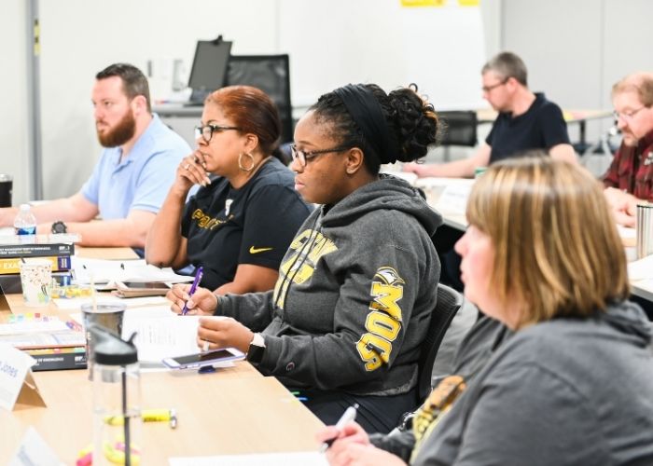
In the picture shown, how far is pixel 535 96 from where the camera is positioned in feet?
17.9

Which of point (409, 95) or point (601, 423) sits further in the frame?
point (409, 95)

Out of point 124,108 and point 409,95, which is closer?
point 409,95

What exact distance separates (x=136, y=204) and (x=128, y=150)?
1.16ft

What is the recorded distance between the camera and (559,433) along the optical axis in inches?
43.3

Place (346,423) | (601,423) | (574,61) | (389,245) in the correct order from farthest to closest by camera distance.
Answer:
(574,61), (389,245), (346,423), (601,423)

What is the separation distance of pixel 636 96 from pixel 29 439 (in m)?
3.39

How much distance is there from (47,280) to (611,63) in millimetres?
7231

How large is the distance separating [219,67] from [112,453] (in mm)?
4925

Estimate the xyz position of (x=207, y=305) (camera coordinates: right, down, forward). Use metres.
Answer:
(-0.30, 0.18, 2.45)

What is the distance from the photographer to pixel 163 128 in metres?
4.18

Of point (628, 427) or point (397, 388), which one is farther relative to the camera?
point (397, 388)

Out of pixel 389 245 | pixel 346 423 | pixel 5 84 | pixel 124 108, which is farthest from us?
pixel 5 84

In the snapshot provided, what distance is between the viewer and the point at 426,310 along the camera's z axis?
7.08 ft

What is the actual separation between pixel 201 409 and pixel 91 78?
516 centimetres

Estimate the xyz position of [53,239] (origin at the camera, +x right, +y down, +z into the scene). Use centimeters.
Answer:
(-82, 2, 289)

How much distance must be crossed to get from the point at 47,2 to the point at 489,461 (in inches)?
232

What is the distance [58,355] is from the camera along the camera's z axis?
2.02m

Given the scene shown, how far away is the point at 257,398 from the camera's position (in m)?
1.82

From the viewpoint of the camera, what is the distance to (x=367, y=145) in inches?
89.0

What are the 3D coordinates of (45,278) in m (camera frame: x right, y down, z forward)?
(-0.77, 0.12, 2.62)

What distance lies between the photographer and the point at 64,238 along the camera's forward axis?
2910 mm

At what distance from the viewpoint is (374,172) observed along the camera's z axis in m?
2.30
